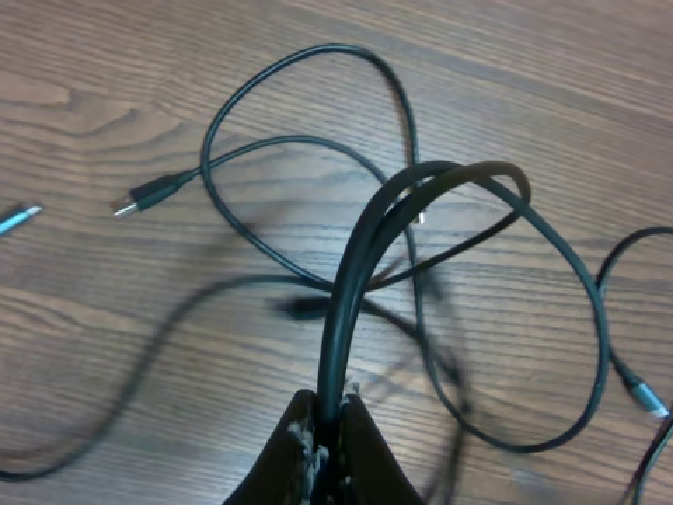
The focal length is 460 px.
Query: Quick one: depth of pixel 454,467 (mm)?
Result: The camera is 305 millimeters from pixel 454,467.
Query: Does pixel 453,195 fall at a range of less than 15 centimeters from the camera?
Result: No
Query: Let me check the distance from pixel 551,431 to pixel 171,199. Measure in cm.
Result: It's about 29.7 centimeters.
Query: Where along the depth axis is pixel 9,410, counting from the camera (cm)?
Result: Maybe 26.4 centimeters.
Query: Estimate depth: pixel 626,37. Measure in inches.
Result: Pixel 626,37 sits about 12.7 inches away.
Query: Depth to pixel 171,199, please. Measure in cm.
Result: It's roughly 27.8 centimeters from the lens.
